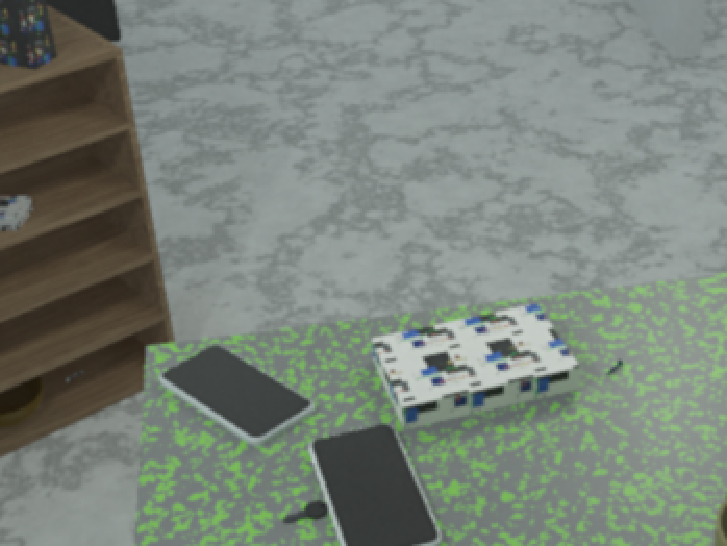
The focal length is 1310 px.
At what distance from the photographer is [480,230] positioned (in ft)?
9.57

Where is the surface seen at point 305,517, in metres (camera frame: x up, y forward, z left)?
(-0.195, 1.053, 0.046)

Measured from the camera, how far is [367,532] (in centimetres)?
102.3

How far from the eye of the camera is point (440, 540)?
1.01 metres

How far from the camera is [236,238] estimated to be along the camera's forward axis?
2.96 metres

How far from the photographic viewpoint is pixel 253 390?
3.901 feet

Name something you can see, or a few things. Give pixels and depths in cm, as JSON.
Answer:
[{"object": "phone", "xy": [373, 497], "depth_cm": 105.6}, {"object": "box", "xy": [473, 365], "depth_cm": 116.4}]

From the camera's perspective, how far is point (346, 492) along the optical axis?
3.489ft

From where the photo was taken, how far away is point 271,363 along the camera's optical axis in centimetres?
123.6

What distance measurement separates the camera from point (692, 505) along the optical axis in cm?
102.7

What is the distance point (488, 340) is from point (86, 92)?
136.7cm

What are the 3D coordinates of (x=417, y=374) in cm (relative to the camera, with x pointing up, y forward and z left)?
(-9.0, 116.0, -4.8)
